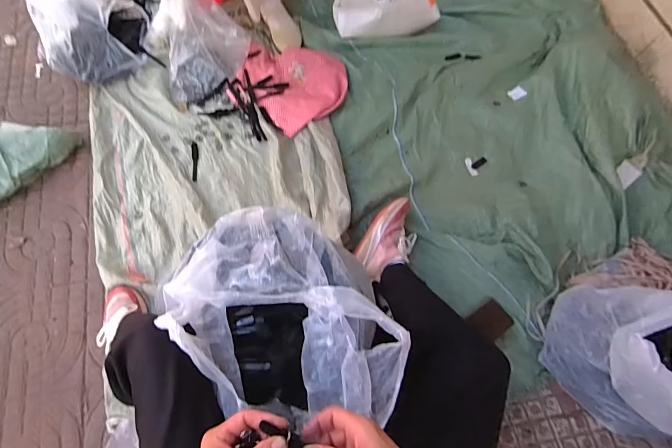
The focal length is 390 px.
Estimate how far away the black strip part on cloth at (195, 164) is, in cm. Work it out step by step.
Endpoints: (194, 141), (196, 182)
Real size ≈ 11.5 cm
Size in the image = √((196 - 194)² + (182 - 141)²) = 41 px
Distance from the camera = focal length × real size / size in the image = 390 × 11.5 / 41 = 109.4 cm
